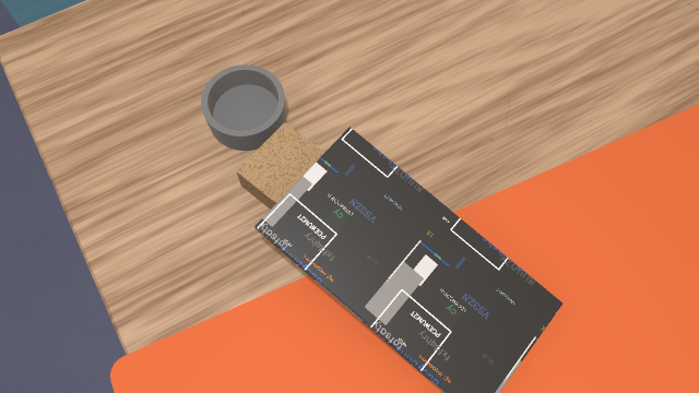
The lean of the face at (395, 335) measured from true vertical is 82°.
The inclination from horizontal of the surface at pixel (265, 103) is 0°.
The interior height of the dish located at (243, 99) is 1.8 centimetres.
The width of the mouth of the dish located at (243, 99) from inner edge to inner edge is 4.8 centimetres.
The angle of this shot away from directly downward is 23°.
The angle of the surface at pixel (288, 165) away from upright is 90°.
